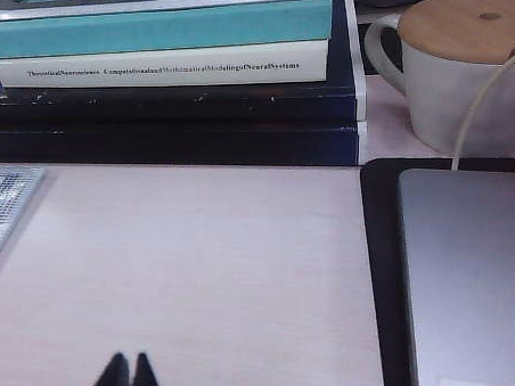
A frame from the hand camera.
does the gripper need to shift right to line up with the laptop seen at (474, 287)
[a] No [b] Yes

[b]

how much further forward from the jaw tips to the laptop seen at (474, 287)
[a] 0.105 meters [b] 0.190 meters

[a]

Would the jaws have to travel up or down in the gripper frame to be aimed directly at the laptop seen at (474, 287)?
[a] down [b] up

[a]

